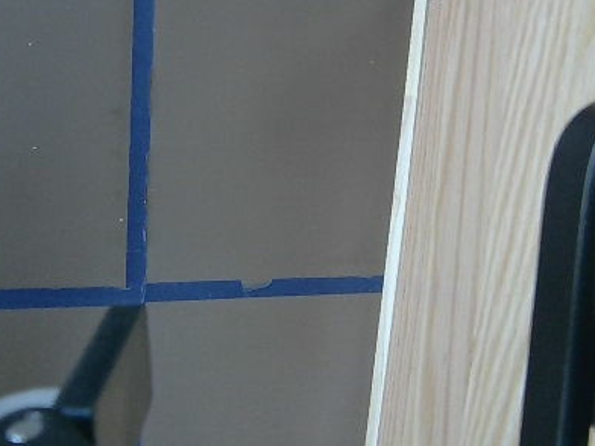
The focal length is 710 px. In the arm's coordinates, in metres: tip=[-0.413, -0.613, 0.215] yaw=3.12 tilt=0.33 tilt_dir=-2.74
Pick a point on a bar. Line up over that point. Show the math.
Bar: pixel (565, 310)
Where the gripper would land: (214, 202)
Gap right in the picture ≈ 0.030 m
Gap up in the picture ≈ 0.010 m, ignoring height (the point only appears below the landing spot because of the viewpoint)
Picture right, in the arm's axes = (cos(yaw), sin(yaw)) = (cos(3.12), sin(3.12)) = (-1.000, 0.022)
Picture up, in the arm's axes = (-sin(yaw), cos(yaw)) = (-0.022, -1.000)
Move = gap right * picture right + gap up * picture up = 0.030 * (-1.000, 0.022) + 0.010 * (-0.022, -1.000) = (-0.030, -0.009) m
New position = tip + move = (-0.413, -0.613) + (-0.030, -0.009) = (-0.443, -0.622) m
Length of the move = sqrt((-0.030)^2 + (-0.009)^2) = 0.031 m
Lined up before the move (within 0.02 m)? 0.031 >= 0.02, so no
